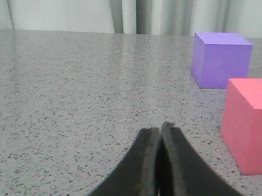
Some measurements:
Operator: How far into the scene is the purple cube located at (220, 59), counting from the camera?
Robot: That's 39.0 cm.
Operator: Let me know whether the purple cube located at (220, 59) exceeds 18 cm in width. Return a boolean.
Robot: False
